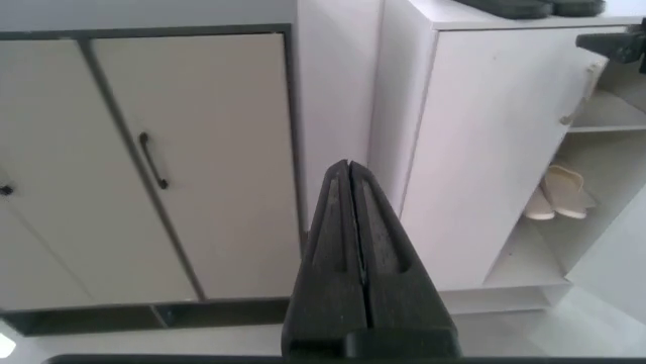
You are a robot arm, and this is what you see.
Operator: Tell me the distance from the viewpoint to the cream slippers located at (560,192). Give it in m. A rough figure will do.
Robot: About 0.56 meters.
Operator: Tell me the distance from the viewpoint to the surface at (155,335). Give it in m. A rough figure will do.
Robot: About 0.67 meters.
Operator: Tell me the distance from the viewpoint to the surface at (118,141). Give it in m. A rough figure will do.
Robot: About 0.38 meters.
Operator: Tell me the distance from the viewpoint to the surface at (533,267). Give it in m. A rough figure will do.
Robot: About 0.65 meters.
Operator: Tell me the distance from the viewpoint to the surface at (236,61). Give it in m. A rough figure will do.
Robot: About 0.33 meters.
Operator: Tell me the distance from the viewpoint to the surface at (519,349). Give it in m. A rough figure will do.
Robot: About 0.65 meters.
